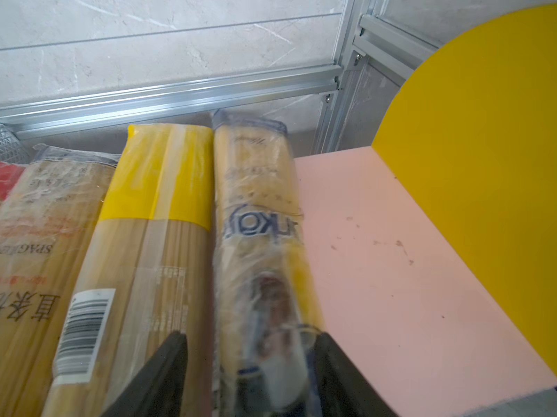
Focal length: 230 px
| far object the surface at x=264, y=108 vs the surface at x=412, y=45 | the surface at x=264, y=108 |
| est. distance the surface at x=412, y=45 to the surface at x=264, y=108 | 18 cm |
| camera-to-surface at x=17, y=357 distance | 10 cm |
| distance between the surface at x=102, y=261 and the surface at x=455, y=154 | 24 cm |
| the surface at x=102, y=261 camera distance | 12 cm |
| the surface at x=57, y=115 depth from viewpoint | 24 cm |
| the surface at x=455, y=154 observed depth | 18 cm |
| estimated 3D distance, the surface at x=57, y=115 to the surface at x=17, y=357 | 26 cm |
